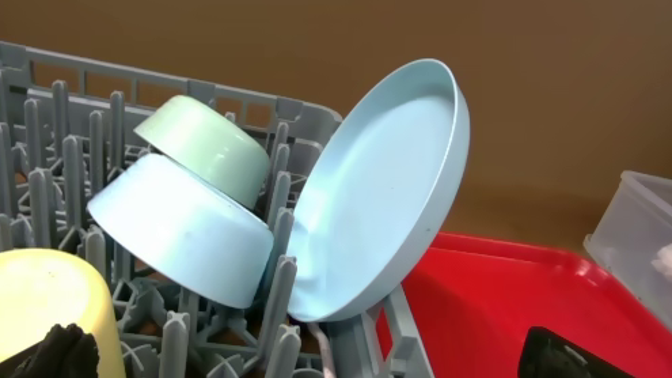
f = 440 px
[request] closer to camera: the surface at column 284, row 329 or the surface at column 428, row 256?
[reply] surface at column 284, row 329
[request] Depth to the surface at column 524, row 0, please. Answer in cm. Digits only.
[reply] 56.8
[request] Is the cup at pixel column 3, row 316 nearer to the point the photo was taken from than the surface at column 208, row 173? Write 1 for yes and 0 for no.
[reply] 1
